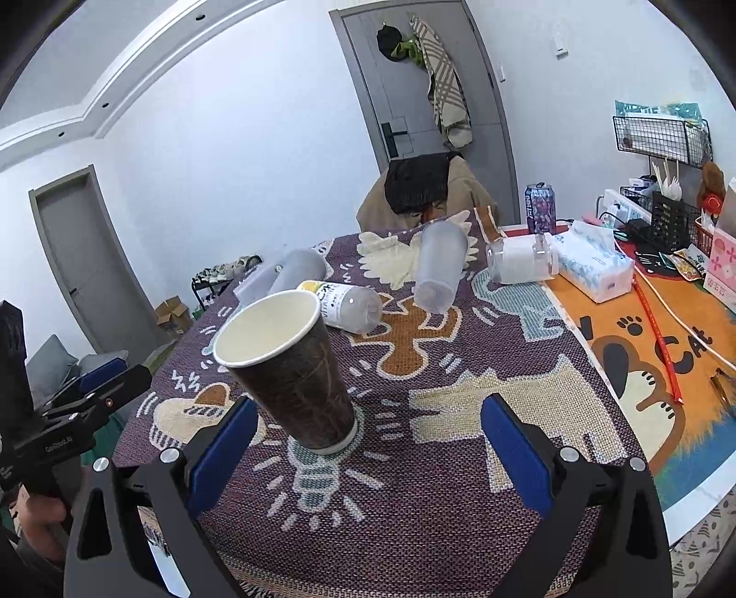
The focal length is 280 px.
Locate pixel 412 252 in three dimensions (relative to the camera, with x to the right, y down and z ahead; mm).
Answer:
(92, -130, 573)

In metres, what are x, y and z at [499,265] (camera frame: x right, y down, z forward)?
(0.186, -0.070, 0.364)

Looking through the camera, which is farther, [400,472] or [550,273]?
[550,273]

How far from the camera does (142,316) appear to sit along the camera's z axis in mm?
2171

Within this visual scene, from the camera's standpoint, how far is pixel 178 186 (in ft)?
5.73

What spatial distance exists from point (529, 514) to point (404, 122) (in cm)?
187.4

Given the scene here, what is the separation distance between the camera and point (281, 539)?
170mm

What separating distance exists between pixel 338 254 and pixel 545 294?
1.495 feet

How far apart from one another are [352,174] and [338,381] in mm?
1756

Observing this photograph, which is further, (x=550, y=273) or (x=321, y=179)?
(x=321, y=179)

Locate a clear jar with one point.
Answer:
[522, 257]

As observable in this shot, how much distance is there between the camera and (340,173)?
1.68 metres

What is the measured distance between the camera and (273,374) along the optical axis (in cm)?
16.8

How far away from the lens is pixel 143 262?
2160 mm

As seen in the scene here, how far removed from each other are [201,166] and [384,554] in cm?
237.2

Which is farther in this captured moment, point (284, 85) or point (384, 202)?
point (284, 85)

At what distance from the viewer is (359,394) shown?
0.957 ft

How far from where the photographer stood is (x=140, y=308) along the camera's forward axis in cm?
214.2
